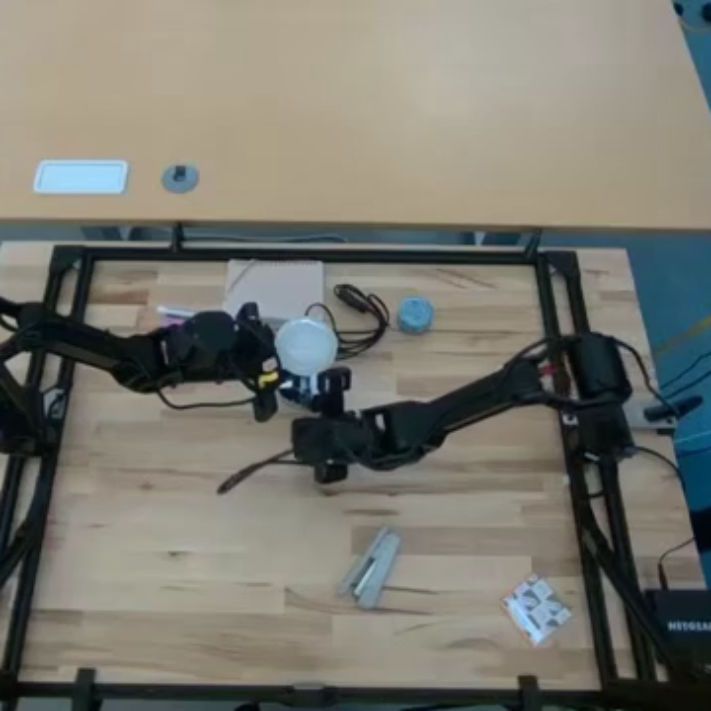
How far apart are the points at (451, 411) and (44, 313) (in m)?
0.502
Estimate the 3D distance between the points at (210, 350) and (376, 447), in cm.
25.6
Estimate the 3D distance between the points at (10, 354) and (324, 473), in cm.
48.0
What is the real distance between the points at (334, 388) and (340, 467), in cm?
13.3
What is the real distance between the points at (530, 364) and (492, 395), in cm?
5.6
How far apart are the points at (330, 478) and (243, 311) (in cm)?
29.4
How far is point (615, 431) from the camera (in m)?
0.887
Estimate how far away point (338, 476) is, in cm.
98.9
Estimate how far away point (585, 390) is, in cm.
70.2
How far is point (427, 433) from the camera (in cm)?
79.9
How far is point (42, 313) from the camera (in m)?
0.735
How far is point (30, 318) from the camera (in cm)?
72.5
